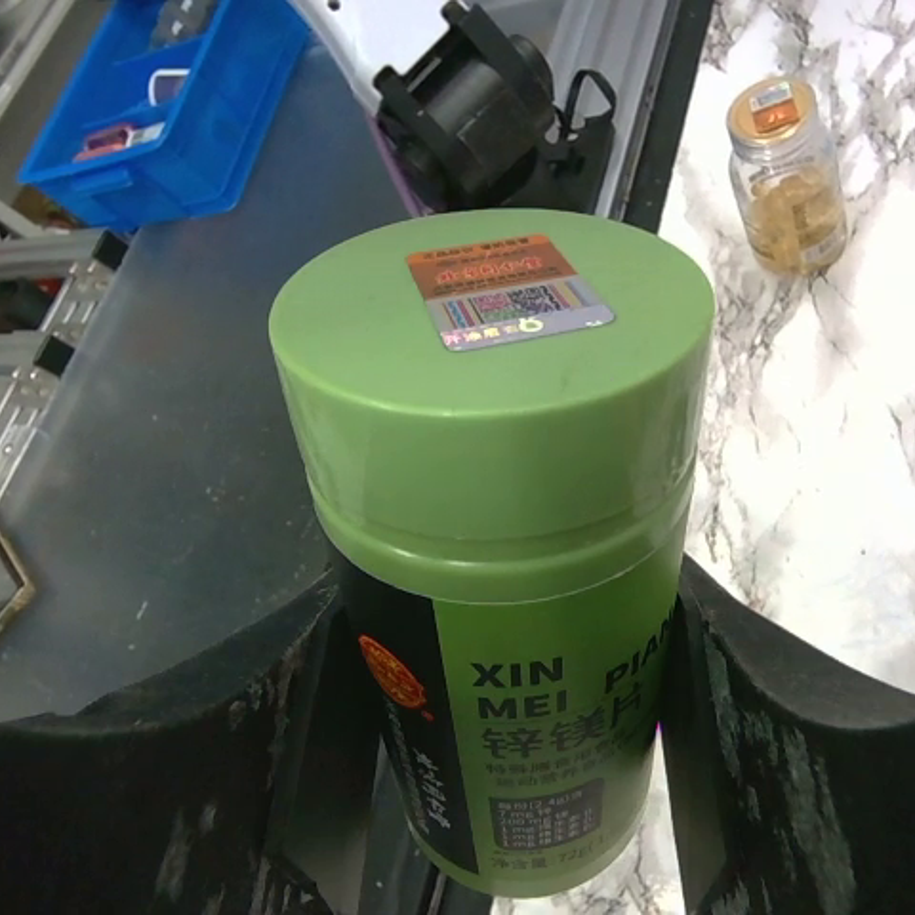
Which side edge of the frame is the dark blue container at pixel <191, 172> closest to: left or right?
(a) left (b) right
a
For a grab at the centre of this view, which way should the robot correct to get the dark blue container at pixel <191, 172>, right or left?
(a) left (b) right
a
